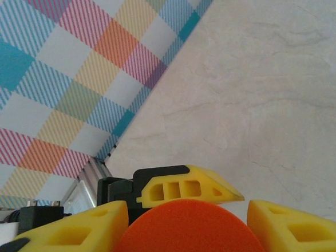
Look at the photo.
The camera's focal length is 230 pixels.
[request] camera to the round orange cap at pixel x=188, y=233 distance pls
[reply] Approximately 71 millimetres
